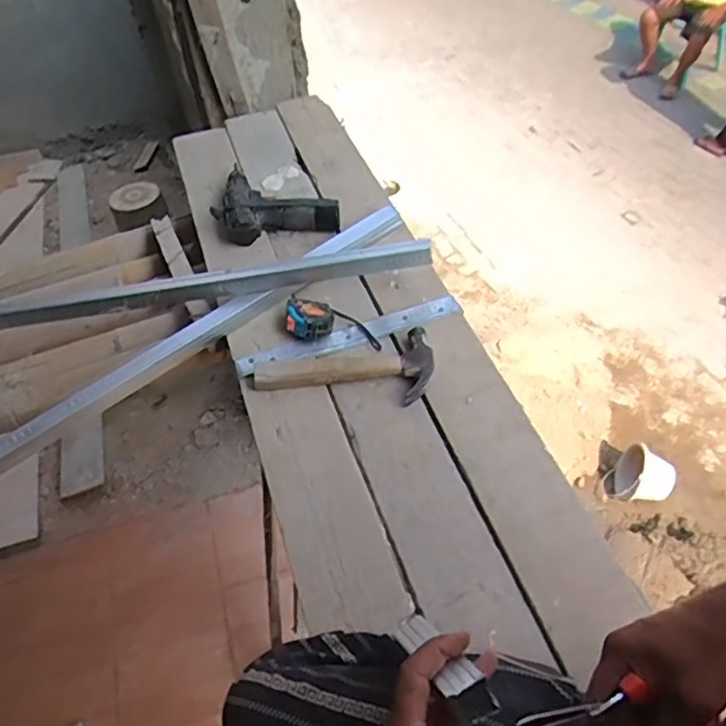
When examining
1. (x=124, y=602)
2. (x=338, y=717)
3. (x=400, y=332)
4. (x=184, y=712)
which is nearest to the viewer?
(x=338, y=717)

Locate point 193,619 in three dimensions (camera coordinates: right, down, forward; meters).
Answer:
(-0.614, 0.929, 2.200)

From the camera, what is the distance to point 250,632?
206.9 cm

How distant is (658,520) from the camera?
2476mm

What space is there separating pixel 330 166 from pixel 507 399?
0.648 meters

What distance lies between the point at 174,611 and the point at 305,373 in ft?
5.762

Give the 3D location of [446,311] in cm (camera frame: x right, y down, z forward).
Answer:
(12.6, -7.9, 92.7)

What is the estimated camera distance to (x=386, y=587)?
2.232ft

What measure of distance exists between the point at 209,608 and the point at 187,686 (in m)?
0.260

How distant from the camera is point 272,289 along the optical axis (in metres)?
0.936

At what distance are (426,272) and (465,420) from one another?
0.253m

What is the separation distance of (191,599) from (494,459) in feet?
6.026

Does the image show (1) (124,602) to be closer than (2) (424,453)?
No

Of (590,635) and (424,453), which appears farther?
(424,453)

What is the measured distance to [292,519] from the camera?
28.69 inches

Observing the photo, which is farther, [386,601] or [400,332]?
[400,332]

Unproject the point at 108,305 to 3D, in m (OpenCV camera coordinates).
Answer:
(-0.393, -0.088, 0.942)

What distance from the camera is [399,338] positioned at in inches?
35.35

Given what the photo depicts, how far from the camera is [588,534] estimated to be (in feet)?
2.269

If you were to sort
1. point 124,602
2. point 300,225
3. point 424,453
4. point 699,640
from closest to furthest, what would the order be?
1. point 699,640
2. point 424,453
3. point 300,225
4. point 124,602

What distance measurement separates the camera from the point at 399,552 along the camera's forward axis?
712mm

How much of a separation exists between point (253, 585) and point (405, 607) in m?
1.552

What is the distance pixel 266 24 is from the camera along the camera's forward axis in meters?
1.313
